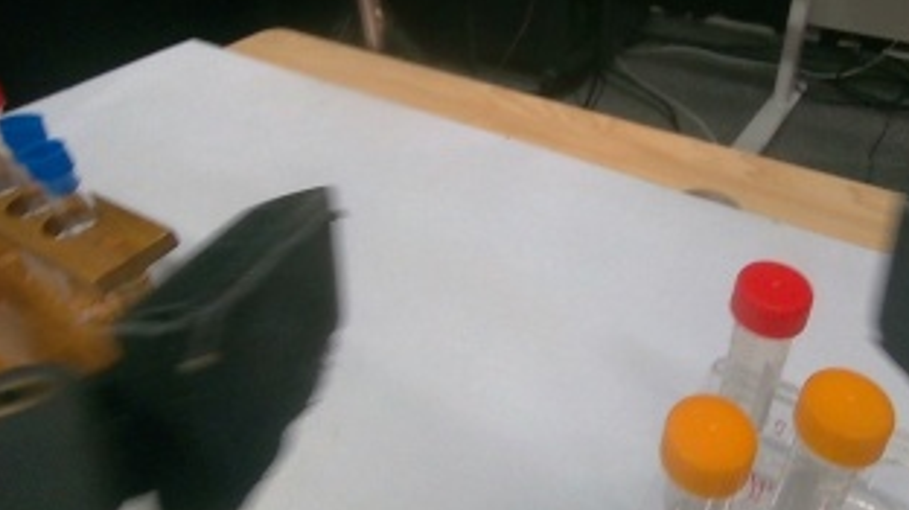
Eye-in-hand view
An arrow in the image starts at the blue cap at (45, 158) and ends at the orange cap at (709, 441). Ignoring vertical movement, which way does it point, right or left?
right
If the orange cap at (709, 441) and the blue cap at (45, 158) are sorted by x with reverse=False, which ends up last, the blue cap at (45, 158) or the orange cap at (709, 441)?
the orange cap
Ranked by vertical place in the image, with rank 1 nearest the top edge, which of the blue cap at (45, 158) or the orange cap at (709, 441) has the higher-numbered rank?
the orange cap
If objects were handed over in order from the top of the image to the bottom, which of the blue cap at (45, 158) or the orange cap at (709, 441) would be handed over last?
the orange cap
